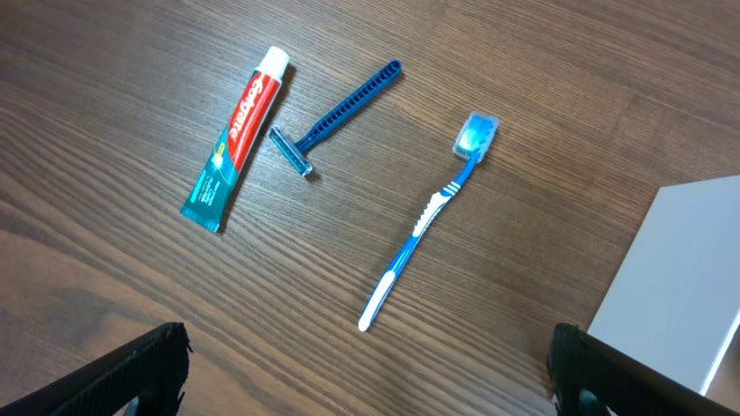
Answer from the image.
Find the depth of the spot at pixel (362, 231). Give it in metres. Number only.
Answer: 0.287
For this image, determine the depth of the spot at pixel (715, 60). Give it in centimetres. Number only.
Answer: 29.5
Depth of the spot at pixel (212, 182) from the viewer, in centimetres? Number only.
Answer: 27.9
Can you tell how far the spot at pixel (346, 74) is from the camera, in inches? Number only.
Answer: 11.7
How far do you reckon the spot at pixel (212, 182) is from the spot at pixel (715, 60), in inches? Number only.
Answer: 15.9
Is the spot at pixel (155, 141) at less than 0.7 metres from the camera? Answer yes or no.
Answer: Yes.
